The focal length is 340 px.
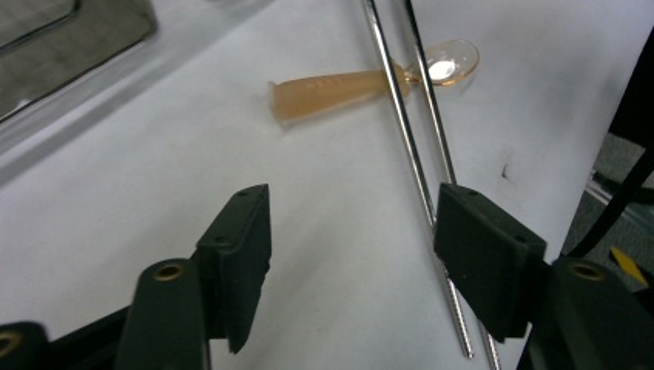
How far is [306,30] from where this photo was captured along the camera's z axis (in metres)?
0.207

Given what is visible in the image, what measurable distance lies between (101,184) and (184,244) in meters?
0.046

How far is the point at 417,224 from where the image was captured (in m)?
0.169

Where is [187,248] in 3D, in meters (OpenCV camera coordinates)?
(-0.060, 0.027, 0.143)

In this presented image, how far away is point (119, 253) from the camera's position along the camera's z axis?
0.451 feet

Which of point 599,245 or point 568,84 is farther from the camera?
point 599,245

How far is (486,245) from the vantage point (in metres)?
0.079

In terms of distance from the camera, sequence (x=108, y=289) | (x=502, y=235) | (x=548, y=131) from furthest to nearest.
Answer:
(x=548, y=131) → (x=108, y=289) → (x=502, y=235)

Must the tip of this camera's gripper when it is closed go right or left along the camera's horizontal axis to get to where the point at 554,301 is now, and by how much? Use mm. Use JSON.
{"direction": "right", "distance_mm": 34}

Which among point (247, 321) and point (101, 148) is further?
point (101, 148)

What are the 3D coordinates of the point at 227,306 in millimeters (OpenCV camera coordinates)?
(-20, 25, 68)

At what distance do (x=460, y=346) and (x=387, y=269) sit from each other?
0.046 meters

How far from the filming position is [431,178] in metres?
0.182

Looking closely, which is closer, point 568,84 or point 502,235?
point 502,235

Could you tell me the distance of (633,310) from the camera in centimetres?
5.6

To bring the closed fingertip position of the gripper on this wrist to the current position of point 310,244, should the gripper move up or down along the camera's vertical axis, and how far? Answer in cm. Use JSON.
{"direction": "down", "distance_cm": 2.0}

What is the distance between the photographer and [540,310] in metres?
0.069

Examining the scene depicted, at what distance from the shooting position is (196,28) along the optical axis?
0.627 feet

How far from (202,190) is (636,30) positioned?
36.5 cm

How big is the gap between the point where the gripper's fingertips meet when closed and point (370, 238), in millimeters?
52

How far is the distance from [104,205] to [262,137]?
3.03 inches

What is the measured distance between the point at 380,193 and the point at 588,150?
150 mm

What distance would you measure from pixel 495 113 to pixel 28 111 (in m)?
0.251

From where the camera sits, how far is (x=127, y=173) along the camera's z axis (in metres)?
0.151

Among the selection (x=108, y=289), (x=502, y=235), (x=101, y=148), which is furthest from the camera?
(x=101, y=148)

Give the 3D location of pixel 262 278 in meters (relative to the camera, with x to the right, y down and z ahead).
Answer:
(-0.017, 0.025, 0.090)

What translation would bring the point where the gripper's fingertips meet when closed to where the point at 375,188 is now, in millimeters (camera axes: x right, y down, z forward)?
(15, -6, 59)
